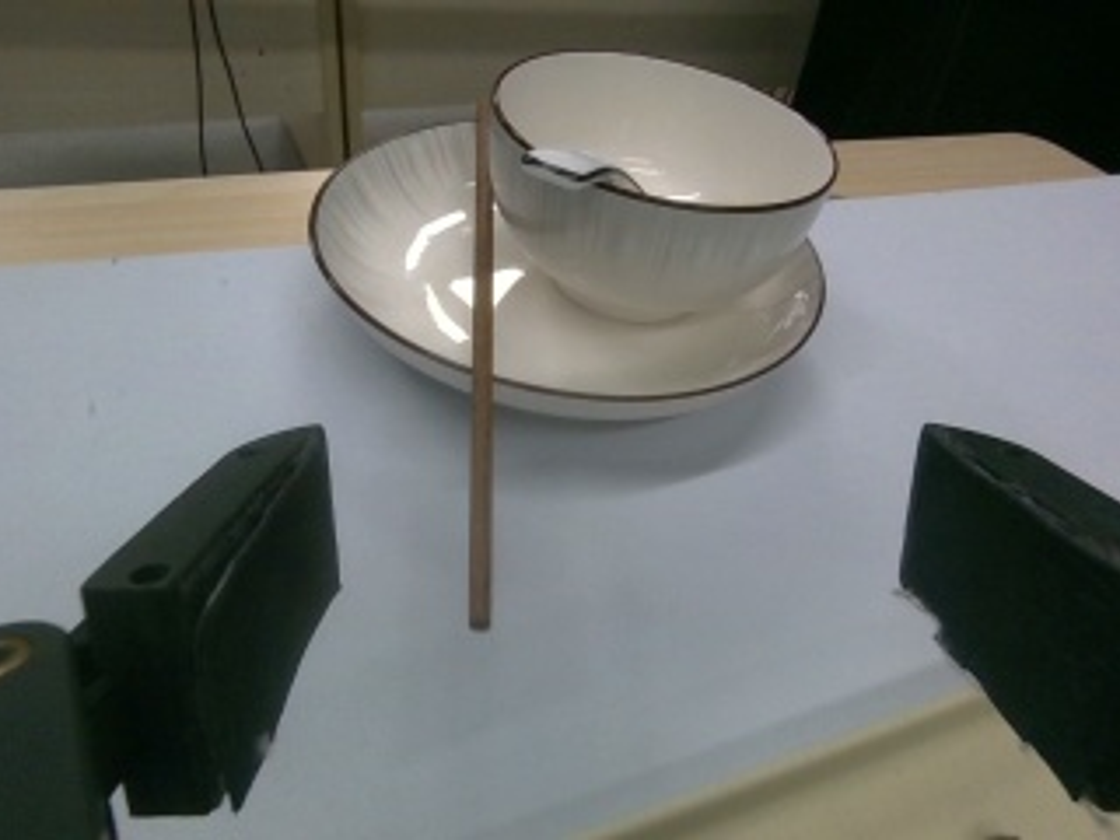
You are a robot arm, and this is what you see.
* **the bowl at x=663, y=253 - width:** 10.6 centimetres
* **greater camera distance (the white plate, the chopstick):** the white plate
